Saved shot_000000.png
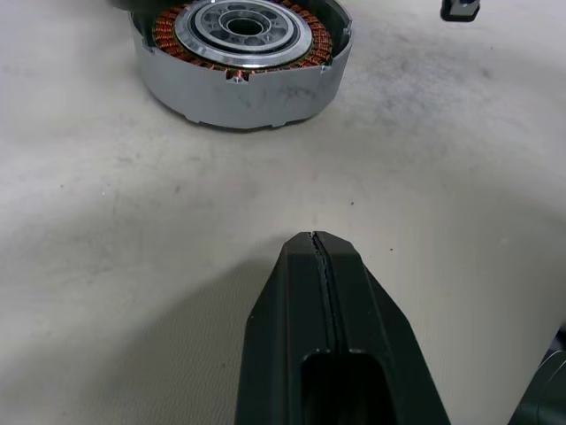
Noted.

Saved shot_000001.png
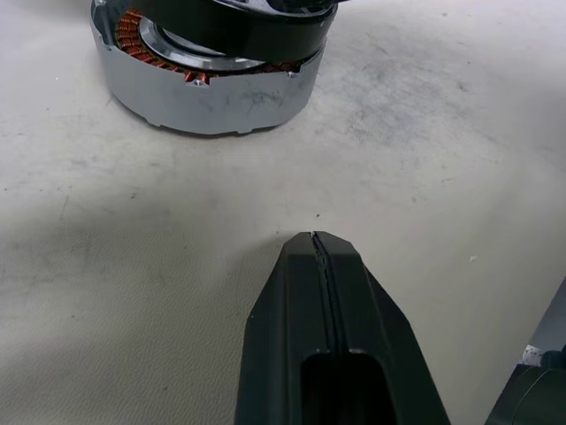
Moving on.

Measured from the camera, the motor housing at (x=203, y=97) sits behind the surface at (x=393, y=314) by 5 cm.
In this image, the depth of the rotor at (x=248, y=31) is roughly 10 cm.
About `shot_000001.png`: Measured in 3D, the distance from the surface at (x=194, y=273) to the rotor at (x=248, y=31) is 7 cm.
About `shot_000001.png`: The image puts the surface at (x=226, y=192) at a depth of 12 cm.
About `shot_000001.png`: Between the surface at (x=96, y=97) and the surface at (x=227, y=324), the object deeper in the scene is the surface at (x=96, y=97).
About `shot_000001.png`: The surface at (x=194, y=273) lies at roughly 10 cm from the camera.
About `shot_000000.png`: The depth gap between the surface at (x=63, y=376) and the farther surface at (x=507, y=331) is 2 cm.
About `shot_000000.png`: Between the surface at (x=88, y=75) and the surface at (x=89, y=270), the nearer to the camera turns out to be the surface at (x=89, y=270).
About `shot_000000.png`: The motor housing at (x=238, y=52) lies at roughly 13 cm from the camera.
